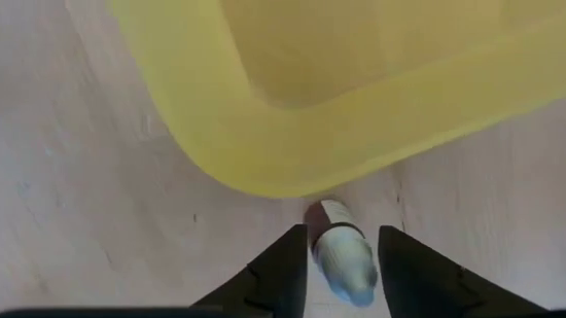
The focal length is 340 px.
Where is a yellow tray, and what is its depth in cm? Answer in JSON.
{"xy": [309, 89], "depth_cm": 11.7}
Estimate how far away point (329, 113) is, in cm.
11.9
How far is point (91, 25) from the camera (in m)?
0.10
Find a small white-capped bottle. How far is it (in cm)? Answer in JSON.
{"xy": [341, 248], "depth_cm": 10.4}
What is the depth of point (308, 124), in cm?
11.8
